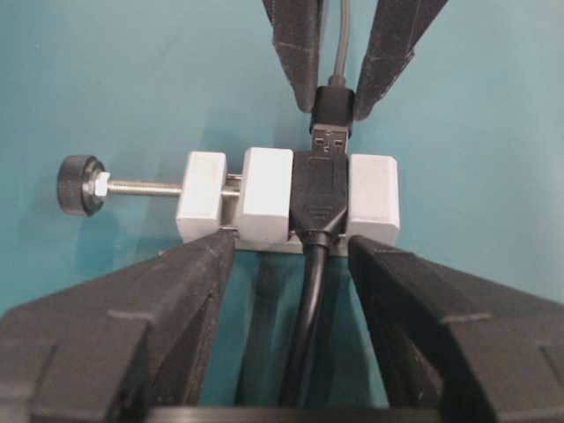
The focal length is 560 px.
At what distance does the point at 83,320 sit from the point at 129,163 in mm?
126

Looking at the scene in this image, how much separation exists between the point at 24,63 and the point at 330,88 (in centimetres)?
12.6

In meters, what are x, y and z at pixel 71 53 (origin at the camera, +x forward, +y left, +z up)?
(0.226, 0.081, 0.063)

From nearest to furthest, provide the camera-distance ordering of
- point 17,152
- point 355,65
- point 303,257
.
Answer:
point 303,257
point 17,152
point 355,65

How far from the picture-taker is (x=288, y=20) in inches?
5.62

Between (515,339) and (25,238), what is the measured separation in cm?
15.5

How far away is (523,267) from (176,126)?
128 millimetres

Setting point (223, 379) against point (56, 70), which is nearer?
point (223, 379)

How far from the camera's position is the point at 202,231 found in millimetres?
166

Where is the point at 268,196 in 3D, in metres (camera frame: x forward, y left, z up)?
(0.160, 0.001, 0.003)

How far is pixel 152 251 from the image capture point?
7.03 inches

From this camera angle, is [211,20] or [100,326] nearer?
[100,326]

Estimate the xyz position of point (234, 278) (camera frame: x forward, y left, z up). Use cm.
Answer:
(17.4, 1.2, -2.2)

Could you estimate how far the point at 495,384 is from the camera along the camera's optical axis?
67 millimetres

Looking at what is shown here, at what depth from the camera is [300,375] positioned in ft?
0.521

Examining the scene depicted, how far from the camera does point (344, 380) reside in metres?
0.157

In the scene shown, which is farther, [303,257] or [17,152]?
[17,152]

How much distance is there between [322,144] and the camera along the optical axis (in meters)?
0.176

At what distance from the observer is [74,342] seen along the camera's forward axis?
0.072 meters

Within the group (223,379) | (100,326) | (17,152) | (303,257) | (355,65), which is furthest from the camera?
(355,65)

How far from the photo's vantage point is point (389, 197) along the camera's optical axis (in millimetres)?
162

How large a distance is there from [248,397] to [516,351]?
0.317 feet

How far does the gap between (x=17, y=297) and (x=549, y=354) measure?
0.150 m
